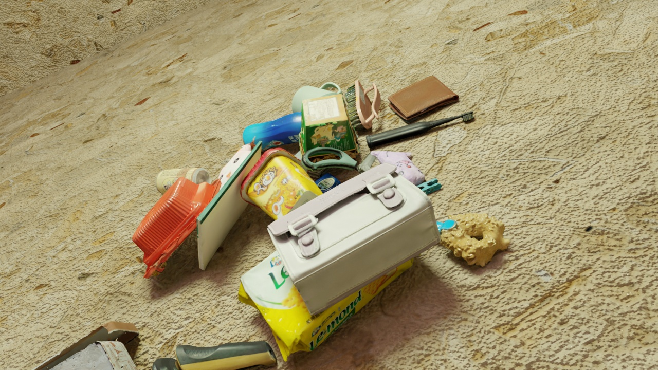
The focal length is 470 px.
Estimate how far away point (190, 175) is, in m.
1.02
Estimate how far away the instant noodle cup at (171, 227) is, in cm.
85.4
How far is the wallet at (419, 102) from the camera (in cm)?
101.0
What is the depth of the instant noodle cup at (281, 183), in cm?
82.8
